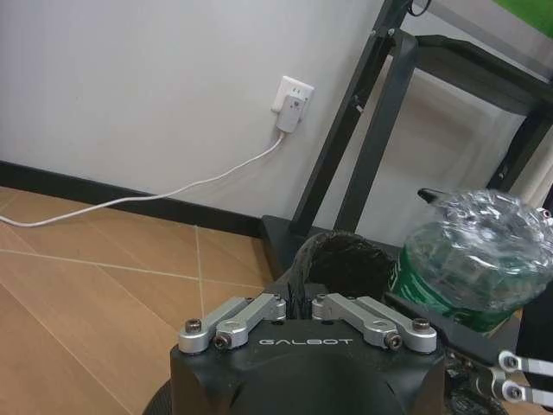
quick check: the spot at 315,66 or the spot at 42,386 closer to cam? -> the spot at 42,386
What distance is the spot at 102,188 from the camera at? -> around 79.4 centimeters
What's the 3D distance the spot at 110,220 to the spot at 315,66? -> around 59.5 centimeters
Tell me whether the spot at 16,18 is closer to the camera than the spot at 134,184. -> yep
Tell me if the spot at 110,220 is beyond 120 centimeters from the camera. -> nope
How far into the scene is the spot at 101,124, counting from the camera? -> around 73.7 centimeters
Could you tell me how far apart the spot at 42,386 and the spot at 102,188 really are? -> around 48.6 centimeters
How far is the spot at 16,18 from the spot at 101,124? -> around 22.3 centimeters
